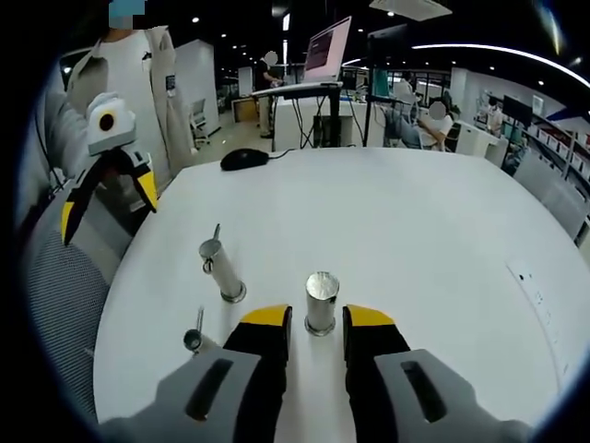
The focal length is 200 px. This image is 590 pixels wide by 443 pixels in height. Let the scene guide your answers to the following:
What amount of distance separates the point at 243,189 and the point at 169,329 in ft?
0.833

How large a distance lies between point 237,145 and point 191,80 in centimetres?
189.6

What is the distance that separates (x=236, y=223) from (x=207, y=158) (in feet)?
9.739

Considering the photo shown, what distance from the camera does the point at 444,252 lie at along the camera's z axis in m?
0.203

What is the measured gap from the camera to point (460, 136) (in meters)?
2.346

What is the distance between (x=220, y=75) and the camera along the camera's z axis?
150.55 inches

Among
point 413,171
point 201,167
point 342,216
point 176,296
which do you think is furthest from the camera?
point 201,167

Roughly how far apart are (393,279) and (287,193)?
20.7cm

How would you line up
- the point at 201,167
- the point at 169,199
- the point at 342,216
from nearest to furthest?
1. the point at 342,216
2. the point at 169,199
3. the point at 201,167

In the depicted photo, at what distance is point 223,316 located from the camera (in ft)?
0.502

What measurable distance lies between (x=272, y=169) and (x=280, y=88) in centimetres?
26.2

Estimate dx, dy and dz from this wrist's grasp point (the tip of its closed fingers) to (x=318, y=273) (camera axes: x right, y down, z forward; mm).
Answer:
(3, -32, -11)

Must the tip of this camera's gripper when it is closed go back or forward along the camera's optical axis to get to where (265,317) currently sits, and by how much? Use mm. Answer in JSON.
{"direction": "back", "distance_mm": 35}

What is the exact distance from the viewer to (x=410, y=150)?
50.4 cm

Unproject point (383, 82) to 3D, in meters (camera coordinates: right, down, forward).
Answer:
(0.645, -1.170, 1.225)

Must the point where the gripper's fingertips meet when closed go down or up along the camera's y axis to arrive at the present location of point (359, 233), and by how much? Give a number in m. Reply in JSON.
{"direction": "up", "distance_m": 0.048}

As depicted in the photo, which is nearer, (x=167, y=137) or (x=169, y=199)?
(x=169, y=199)

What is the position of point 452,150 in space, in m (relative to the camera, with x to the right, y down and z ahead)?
(2.617, -1.298, 2.618)

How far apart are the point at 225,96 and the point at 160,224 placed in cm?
579.3

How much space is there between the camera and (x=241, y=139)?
10.913 feet

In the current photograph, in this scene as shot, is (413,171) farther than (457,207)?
Yes

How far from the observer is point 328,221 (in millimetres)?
256

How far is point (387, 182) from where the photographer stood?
0.342m

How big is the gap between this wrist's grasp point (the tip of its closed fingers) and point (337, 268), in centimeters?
7.8

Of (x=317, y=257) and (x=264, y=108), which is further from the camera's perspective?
(x=264, y=108)

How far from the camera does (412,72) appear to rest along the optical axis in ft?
11.160

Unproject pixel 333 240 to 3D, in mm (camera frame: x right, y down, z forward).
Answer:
(32, 20, 228)
